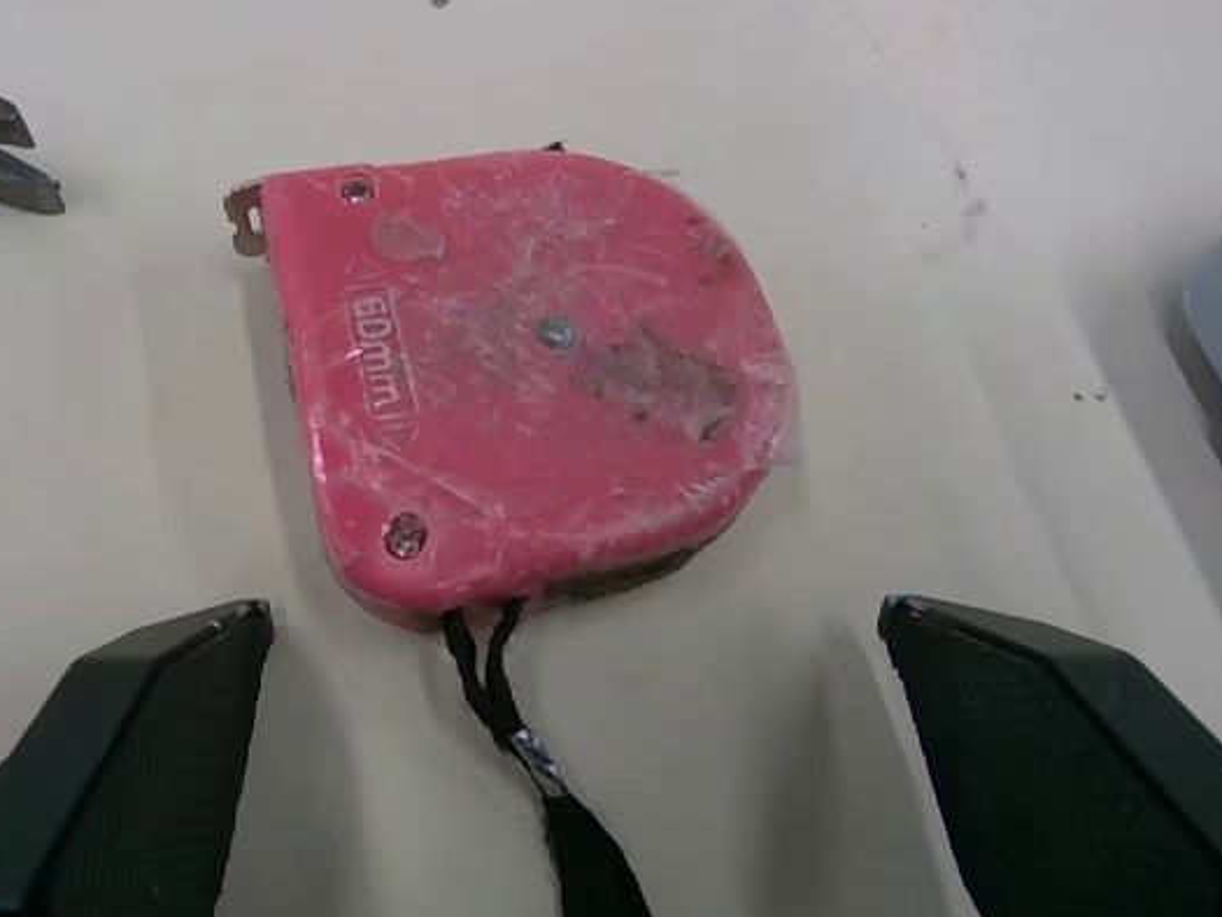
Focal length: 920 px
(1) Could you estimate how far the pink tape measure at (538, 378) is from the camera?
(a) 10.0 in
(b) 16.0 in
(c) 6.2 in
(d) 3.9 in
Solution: d
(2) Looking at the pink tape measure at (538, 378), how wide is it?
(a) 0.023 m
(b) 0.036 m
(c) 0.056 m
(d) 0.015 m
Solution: c
